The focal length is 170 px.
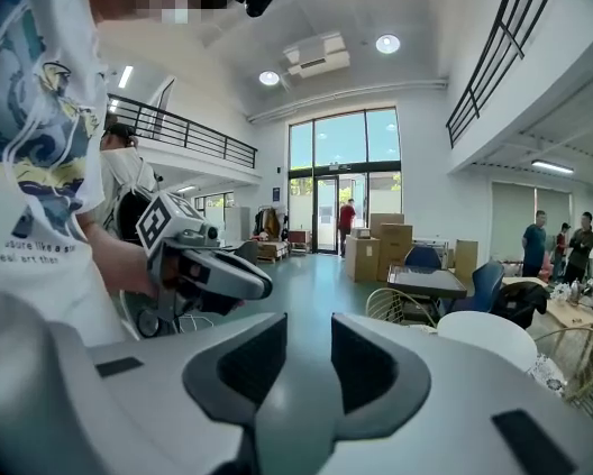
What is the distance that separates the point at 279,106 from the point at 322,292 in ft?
18.073

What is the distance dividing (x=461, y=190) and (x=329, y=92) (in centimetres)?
431.3

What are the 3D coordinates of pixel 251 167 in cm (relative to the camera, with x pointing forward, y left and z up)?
(540.6, 152.6, 231.0)

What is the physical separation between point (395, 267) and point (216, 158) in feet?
15.506

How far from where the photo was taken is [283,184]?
17.144 feet

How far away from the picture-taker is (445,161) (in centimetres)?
320.7

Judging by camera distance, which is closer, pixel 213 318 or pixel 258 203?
pixel 213 318

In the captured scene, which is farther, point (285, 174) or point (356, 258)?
point (285, 174)

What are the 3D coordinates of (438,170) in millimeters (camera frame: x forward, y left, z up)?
(3328, -3526, 1708)

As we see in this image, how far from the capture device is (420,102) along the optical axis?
3188mm

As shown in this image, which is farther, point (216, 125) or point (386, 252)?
point (216, 125)

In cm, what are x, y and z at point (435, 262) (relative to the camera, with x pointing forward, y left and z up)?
(176.2, -173.7, -31.1)

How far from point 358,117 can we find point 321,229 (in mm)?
3578

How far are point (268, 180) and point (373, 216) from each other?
3501mm

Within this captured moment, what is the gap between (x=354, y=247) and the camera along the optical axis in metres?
3.102

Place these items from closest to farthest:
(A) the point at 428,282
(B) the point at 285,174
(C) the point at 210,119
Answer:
(A) the point at 428,282 < (C) the point at 210,119 < (B) the point at 285,174

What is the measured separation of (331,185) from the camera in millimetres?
4888

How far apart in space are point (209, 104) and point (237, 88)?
122.8 cm

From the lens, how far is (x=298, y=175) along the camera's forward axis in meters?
5.232

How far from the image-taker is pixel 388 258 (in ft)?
9.660

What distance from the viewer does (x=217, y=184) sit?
588.2 cm

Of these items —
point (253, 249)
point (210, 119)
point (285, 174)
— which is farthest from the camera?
point (285, 174)

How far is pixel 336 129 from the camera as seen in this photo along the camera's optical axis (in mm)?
4547
